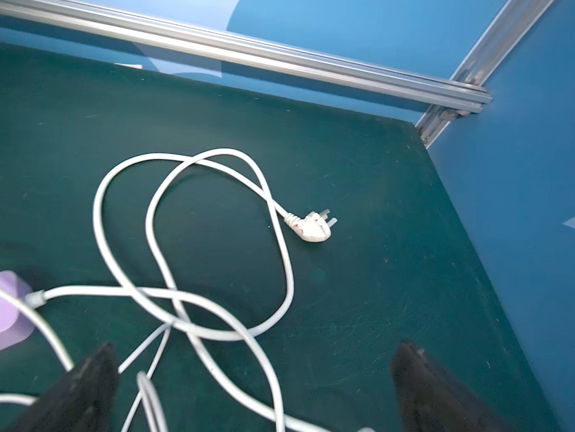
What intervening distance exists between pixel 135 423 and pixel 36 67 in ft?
1.637

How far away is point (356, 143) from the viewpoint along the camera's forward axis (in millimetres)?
505

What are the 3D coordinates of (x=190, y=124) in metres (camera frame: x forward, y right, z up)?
(0.414, -0.152, 0.133)

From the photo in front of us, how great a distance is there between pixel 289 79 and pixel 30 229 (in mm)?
423

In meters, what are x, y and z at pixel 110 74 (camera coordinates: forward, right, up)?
(0.425, -0.298, 0.222)

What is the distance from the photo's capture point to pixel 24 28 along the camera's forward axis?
38.1cm

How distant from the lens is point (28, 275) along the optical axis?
0.793 feet

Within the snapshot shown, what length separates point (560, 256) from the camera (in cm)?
35.6

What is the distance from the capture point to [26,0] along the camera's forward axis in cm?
33.5

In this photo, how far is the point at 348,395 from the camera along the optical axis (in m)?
0.280

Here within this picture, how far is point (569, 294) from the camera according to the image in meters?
0.345

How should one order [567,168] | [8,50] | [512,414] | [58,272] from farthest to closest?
[8,50] > [567,168] > [512,414] > [58,272]

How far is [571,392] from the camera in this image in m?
0.333

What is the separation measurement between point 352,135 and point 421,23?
174 millimetres

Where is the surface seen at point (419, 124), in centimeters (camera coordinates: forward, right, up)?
(57.5, 24.8, 16.6)

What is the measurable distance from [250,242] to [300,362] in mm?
128

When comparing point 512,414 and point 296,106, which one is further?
point 296,106

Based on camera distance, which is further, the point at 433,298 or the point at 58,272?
the point at 433,298

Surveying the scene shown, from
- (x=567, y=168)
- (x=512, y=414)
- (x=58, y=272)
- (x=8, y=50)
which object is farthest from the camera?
(x=8, y=50)

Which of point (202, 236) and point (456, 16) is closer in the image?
point (202, 236)

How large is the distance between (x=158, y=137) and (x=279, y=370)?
0.319 meters

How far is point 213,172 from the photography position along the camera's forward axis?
1.237ft

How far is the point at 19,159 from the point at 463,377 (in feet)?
1.811
